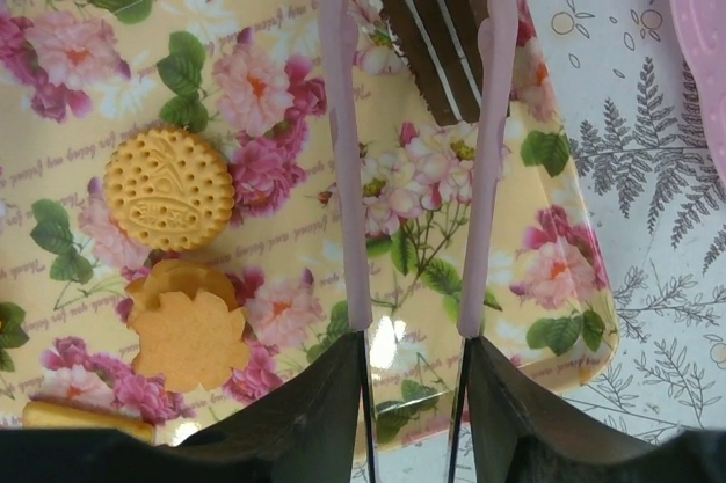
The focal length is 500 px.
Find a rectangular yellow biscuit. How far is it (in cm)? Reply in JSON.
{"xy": [37, 410], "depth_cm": 22.0}
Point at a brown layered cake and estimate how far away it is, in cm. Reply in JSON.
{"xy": [434, 23], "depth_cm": 16.0}
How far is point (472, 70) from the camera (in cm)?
16.7
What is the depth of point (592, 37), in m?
0.192
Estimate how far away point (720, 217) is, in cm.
20.9
